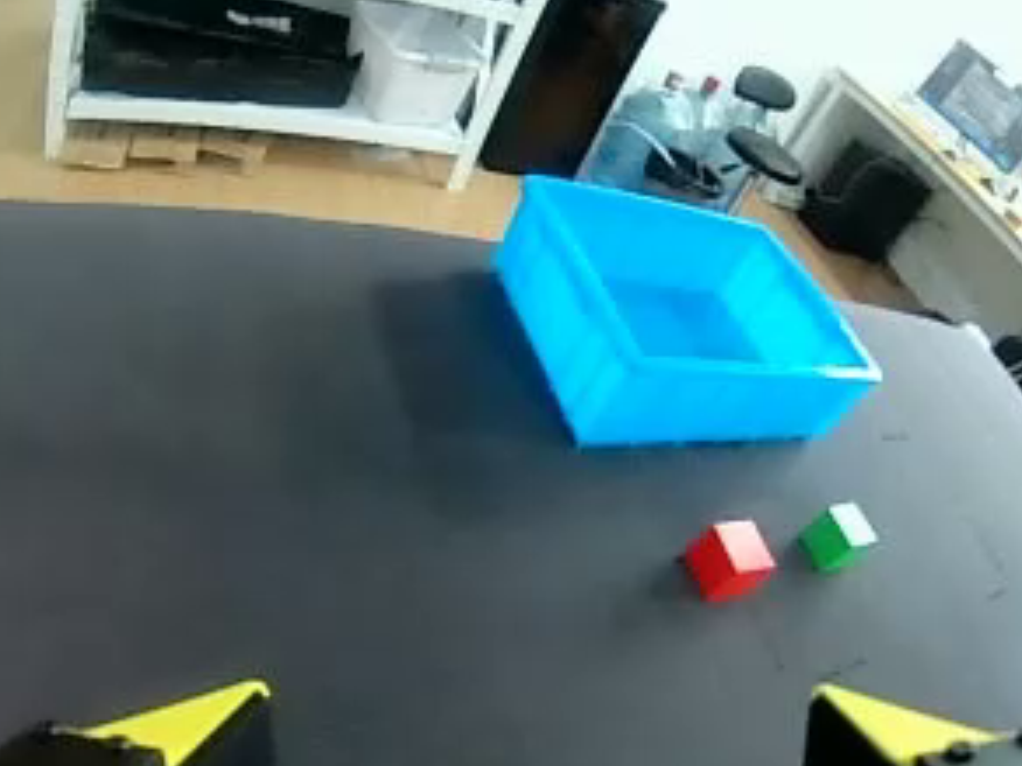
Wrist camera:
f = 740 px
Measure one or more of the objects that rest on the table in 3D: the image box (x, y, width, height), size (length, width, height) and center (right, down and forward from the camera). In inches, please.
red cube: [682, 521, 92, 81]; [1.3, 1.1, 1.1]; [4.3, 3.7, 14.2] in

